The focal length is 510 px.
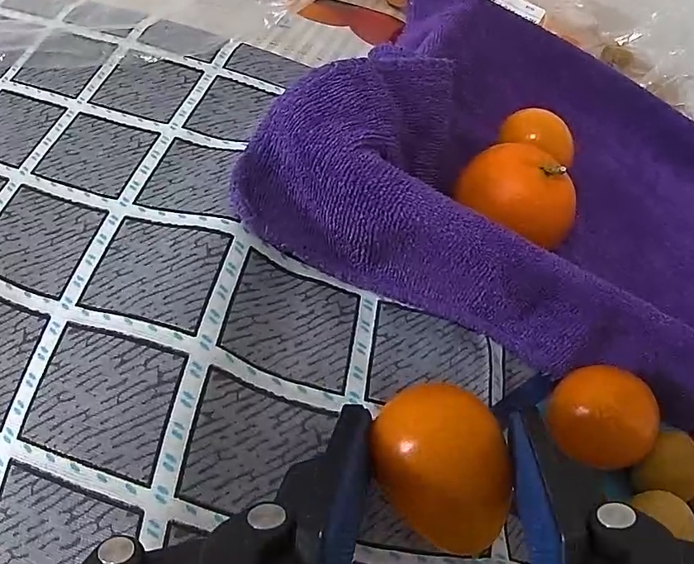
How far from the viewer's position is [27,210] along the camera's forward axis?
0.447 feet

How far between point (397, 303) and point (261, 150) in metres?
0.06

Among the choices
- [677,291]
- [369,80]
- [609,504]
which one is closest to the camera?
[609,504]

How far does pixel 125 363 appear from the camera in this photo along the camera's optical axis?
117mm

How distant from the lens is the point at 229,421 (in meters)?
0.12

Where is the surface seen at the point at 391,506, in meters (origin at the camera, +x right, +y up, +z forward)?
(0.009, -0.055, 0.115)

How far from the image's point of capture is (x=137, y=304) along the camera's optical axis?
0.420 ft

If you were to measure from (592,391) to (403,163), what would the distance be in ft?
0.28

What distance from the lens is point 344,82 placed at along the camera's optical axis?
14.0 centimetres

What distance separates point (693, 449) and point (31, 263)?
206 mm

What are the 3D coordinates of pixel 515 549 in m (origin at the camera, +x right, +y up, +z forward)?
(0.041, -0.069, 0.113)

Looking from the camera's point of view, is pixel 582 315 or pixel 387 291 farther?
pixel 387 291

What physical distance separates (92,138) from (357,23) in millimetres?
178

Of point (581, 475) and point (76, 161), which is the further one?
point (76, 161)

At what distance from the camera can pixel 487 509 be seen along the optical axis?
0.10m

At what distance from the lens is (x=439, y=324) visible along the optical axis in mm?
153

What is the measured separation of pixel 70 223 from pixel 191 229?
0.04 m

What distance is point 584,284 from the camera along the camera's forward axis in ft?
0.42

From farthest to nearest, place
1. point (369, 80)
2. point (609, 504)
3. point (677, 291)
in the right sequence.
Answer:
point (677, 291) → point (369, 80) → point (609, 504)

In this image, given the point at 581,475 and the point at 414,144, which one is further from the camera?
the point at 414,144

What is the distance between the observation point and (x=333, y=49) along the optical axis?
24.4cm

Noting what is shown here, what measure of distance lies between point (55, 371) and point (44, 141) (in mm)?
89

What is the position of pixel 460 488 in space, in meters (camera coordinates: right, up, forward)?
(0.023, -0.044, 0.099)
